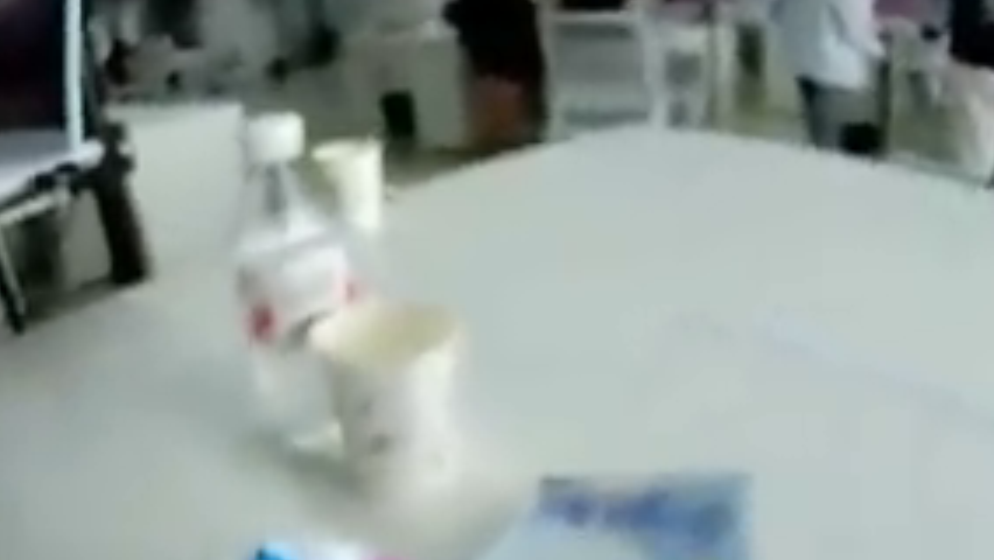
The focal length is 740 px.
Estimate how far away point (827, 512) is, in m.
0.31
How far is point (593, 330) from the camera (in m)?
0.50
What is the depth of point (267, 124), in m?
0.34
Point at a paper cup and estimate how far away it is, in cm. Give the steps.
Position in the image: (386, 351)
Edges: (373, 297), (430, 485)
Size in the image = sqrt((430 - 373)^2 + (485 - 297)^2) = 196 px
Real size ≈ 9.8 cm
Distance from the camera = focal length * real size / size in the image = 740 * 9.8 / 196 = 37.0 cm
